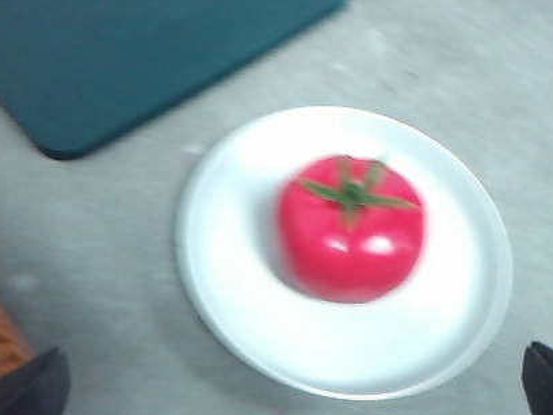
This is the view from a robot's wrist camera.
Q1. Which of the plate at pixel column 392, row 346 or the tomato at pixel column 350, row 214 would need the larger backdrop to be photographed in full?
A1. the plate

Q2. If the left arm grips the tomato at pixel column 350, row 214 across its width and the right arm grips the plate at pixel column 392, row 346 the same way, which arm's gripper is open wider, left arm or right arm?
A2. right arm

